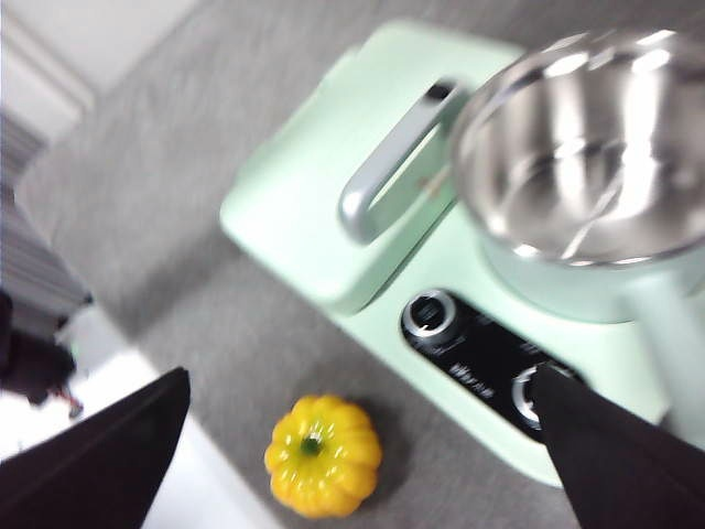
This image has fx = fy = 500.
Horizontally, the lid at pixel (280, 208) is offset from the gripper to the left.
The lid at pixel (280, 208) has a depth from the camera of 40 cm.
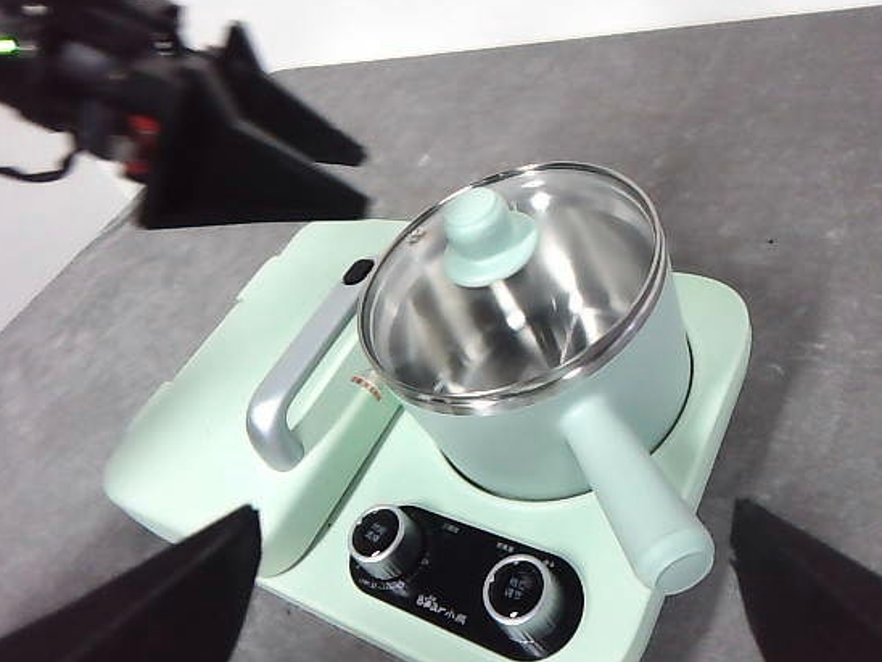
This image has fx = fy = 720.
The lid has a depth from the camera of 33 cm.
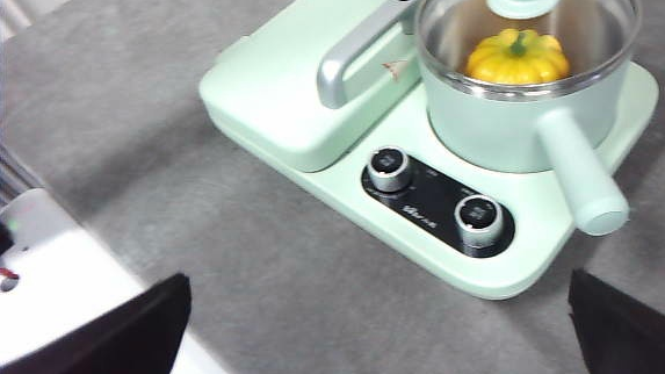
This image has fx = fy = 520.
The pumpkin has a depth from the camera of 41 cm.
